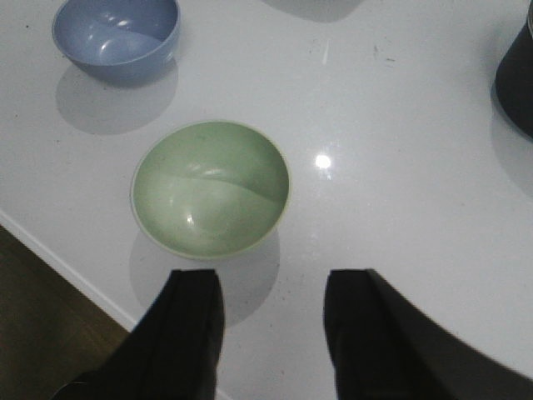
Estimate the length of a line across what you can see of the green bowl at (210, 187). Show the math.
Real span ≈ 13.0 cm
Opposite edges: (132, 190), (288, 190)
Span in the image = 288 − 132 = 156 px
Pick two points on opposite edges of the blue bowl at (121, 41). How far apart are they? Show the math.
Real span ≈ 12.8 cm
Opposite edges: (55, 42), (176, 42)
Span in the image = 176 − 55 = 121 px
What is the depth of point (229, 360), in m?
0.334
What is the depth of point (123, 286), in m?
0.363
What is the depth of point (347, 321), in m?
0.089
